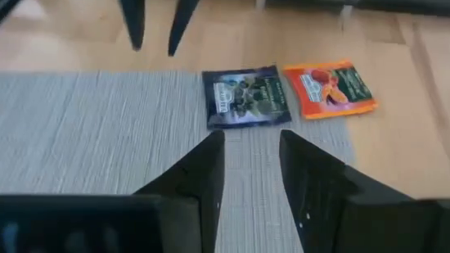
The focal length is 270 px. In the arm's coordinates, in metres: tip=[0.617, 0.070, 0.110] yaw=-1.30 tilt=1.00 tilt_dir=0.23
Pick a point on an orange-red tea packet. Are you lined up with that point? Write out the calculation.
Orange-red tea packet: at (331, 89)
Going straight down, the gripper lands at: (232, 218)
Offset right in the picture ≈ 0.100 m
Offset up in the picture ≈ 0.120 m
Picture right, in the arm's axes = (cos(yaw), sin(yaw)) = (cos(-1.30), sin(-1.30)) = (0.267, -0.964)
Picture up, in the arm's axes = (-sin(yaw), cos(yaw)) = (0.964, 0.267)
Move = offset right × picture right + offset up × picture up = 0.100 × (0.267, -0.964) + 0.120 × (0.964, 0.267) = (0.142, -0.064) m
New position = tip + move = (0.617, 0.070) + (0.142, -0.064) = (0.759, 0.006) m
Distance to move = √(0.142² + (-0.064)²) = 0.156 m
Lined up (within 0.02 m)? 0.156 ≥ 0.02, so no
